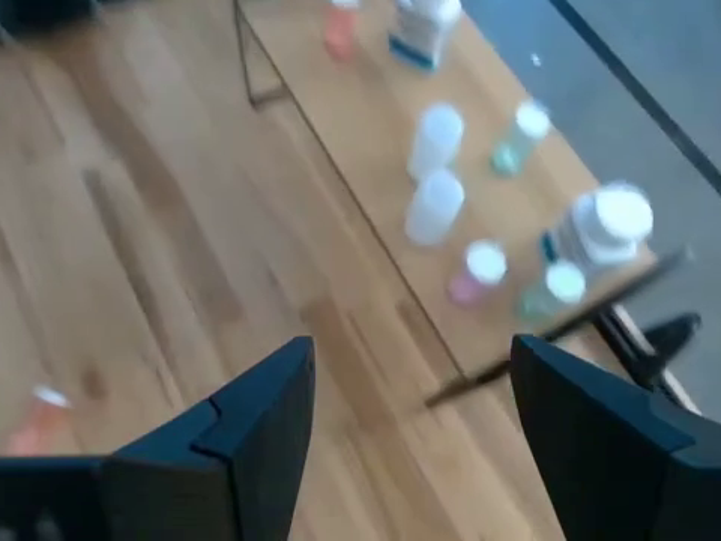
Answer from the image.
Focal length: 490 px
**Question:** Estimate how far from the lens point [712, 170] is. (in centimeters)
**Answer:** 167.6 cm

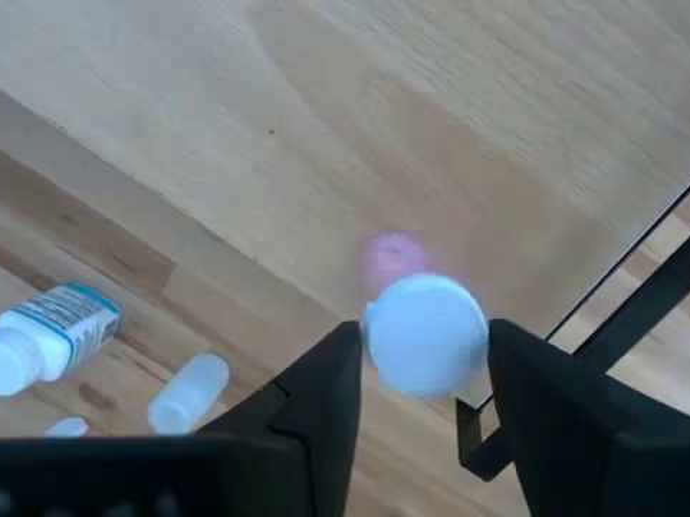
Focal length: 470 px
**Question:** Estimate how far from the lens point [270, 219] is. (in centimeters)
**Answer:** 16.4 cm

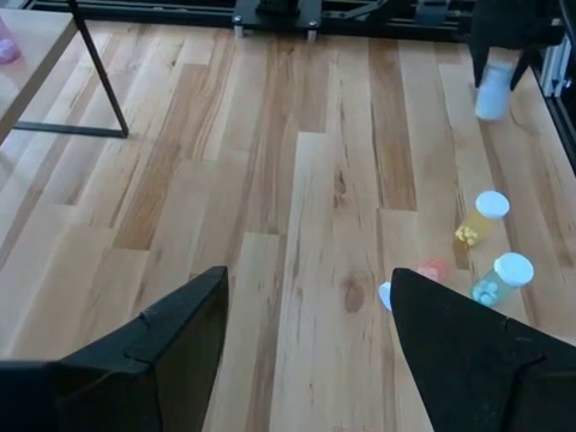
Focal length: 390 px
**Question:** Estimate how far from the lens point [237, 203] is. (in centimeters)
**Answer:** 40.9 cm

